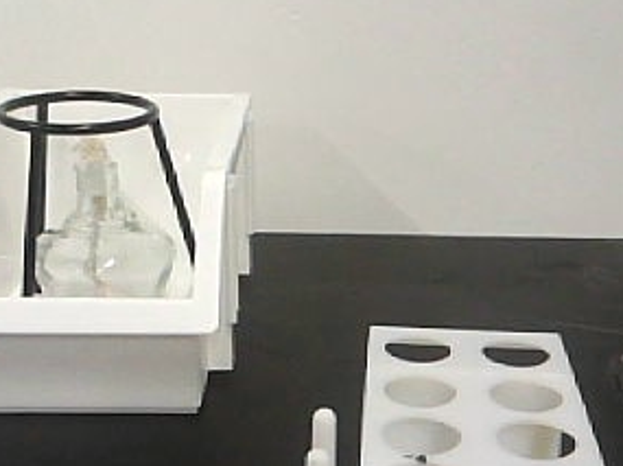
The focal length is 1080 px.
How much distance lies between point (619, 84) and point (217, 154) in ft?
1.057

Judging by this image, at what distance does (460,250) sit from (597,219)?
0.105m

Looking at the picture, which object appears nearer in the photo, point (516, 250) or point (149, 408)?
point (149, 408)

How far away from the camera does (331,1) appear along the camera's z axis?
28.62 inches

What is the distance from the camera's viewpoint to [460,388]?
347 millimetres

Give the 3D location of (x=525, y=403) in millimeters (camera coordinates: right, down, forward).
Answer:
(71, 56, 353)

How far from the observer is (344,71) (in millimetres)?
741

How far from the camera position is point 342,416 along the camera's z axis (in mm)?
524

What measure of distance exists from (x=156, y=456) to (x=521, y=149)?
1.236ft

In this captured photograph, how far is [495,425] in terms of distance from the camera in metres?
0.325

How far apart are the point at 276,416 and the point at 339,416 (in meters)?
0.031

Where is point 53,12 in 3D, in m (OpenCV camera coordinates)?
(-0.169, -0.144, 0.738)

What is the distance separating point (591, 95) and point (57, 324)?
16.45 inches

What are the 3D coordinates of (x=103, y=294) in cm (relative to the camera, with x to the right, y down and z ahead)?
(-10.9, 3.3, 57.6)

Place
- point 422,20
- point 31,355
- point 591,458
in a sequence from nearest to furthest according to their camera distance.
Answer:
point 591,458 → point 31,355 → point 422,20

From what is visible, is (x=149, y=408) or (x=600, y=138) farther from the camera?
(x=600, y=138)

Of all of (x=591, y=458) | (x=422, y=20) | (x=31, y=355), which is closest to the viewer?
(x=591, y=458)

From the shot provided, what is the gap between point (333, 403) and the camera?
536mm

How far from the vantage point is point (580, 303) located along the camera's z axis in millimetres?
660

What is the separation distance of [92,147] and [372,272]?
0.711 ft

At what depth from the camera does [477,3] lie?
0.724m

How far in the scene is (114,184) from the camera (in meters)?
0.584

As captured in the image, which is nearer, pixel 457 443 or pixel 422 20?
pixel 457 443
